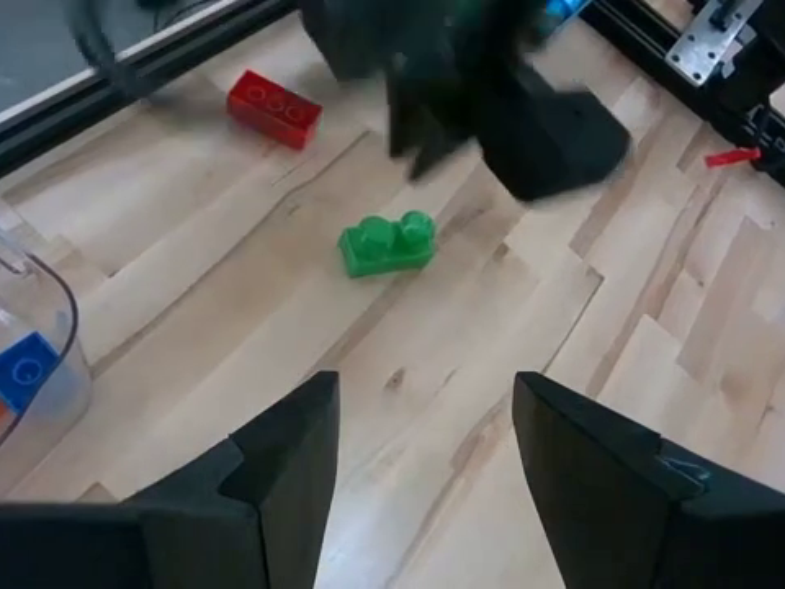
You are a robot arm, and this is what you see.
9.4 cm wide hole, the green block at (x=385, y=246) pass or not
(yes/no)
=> yes
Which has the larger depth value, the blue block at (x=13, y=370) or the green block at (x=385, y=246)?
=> the green block
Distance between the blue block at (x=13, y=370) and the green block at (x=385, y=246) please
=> 231 mm
